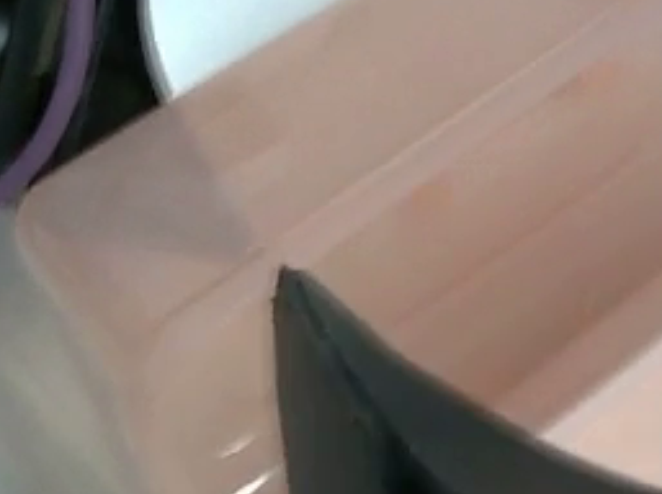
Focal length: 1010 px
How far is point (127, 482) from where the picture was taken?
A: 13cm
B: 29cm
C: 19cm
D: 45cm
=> D: 45cm
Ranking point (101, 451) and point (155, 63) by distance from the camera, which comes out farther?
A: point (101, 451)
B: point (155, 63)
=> A: point (101, 451)
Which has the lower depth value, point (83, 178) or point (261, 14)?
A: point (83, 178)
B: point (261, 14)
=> A: point (83, 178)
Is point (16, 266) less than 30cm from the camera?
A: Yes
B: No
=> B: No
